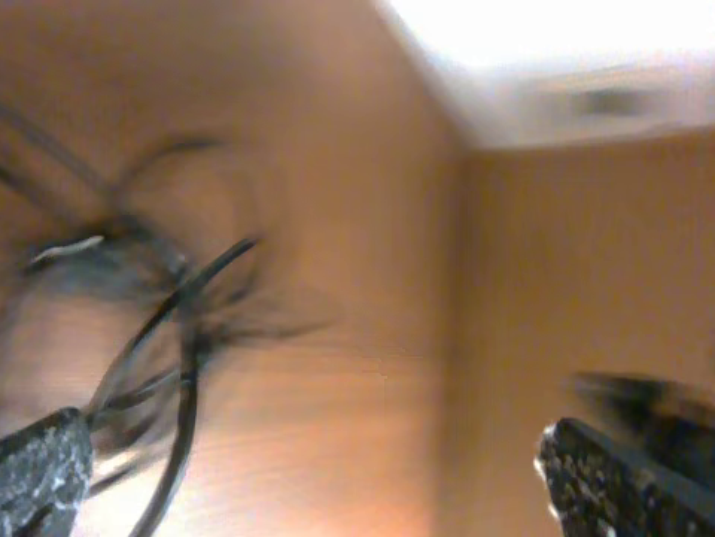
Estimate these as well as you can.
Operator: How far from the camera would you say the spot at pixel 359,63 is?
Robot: Around 51.3 cm.
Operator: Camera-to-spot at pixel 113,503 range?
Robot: I'd estimate 27.6 cm.
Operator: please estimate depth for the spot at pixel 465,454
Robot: 89.2 cm or so.
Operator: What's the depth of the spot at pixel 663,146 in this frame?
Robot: Estimated at 85.6 cm.
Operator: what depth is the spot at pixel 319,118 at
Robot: Looks like 45.1 cm.
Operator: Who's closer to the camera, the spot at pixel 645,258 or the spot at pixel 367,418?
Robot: It looks like the spot at pixel 367,418 is nearer.
